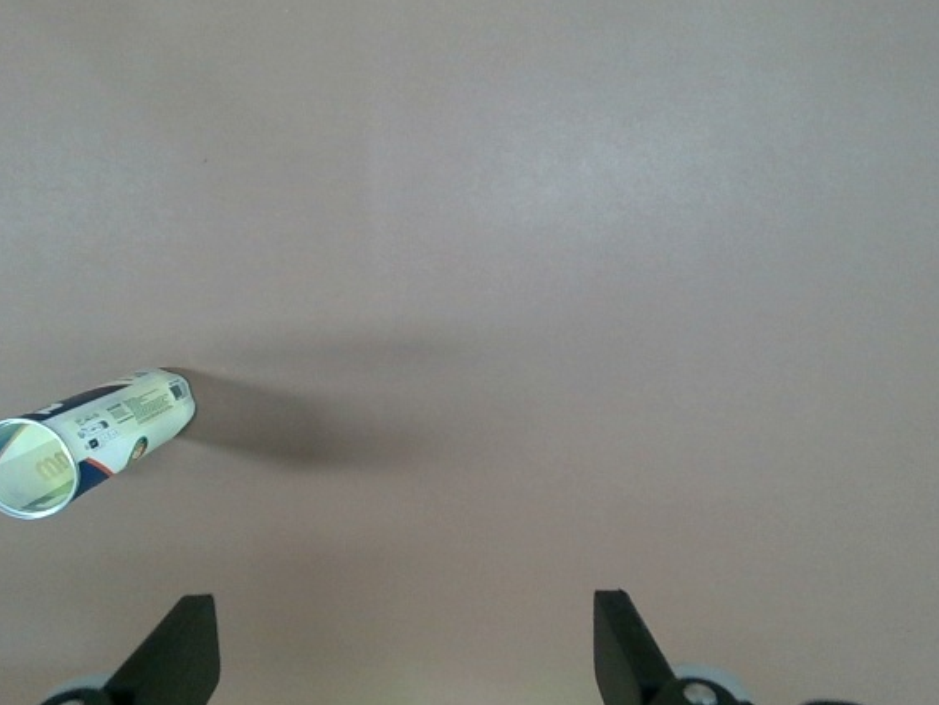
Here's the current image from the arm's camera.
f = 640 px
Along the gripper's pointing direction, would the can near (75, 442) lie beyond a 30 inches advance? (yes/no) no
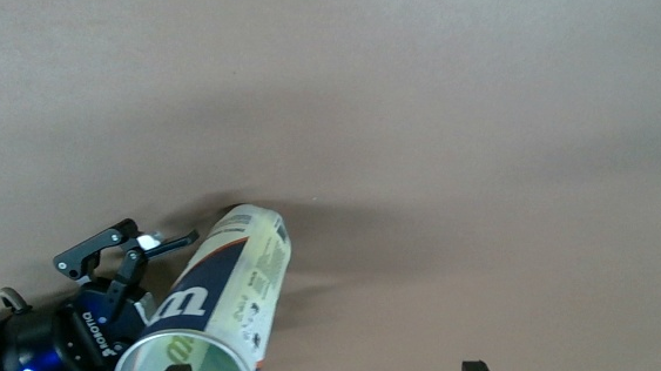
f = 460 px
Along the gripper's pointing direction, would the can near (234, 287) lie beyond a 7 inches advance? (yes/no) no
